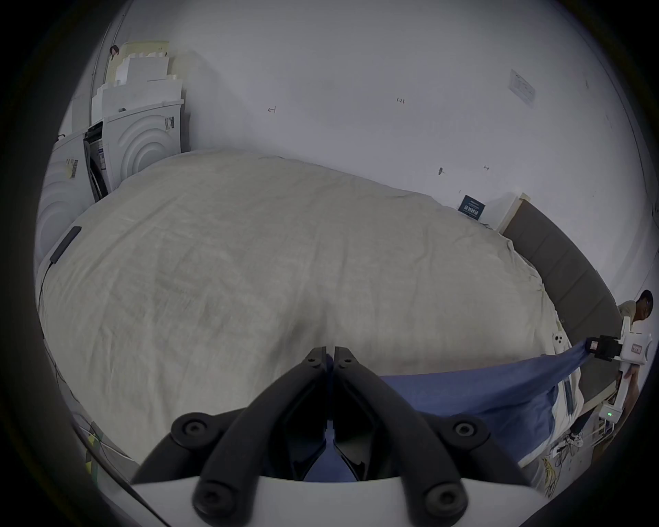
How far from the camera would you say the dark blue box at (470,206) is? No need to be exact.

~97 centimetres

